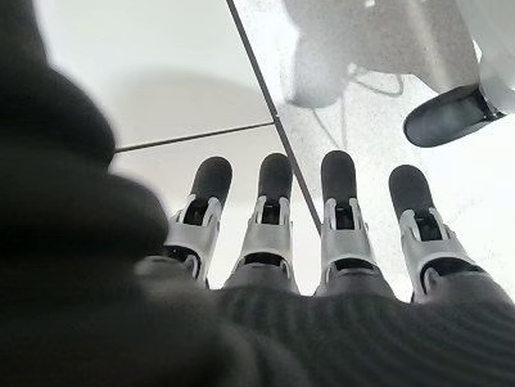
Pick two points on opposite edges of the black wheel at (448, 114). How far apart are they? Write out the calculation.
Actual size ≈ 6.3 cm
Opposite edges: (441, 96), (459, 138)
Apparent size = sqrt((459 - 441)^2 + (138 - 96)^2) = 46 px
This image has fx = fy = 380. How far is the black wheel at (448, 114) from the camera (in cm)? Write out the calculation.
Depth = focal length * actual size / apparent size = 380 * 6.3 / 46 = 52.0 cm
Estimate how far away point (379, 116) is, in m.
0.570
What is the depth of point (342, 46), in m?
0.571
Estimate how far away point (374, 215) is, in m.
0.587
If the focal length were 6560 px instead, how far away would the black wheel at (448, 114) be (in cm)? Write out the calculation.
Depth = focal length * actual size / apparent size = 6560 * 6.3 / 46 = 898.4 cm
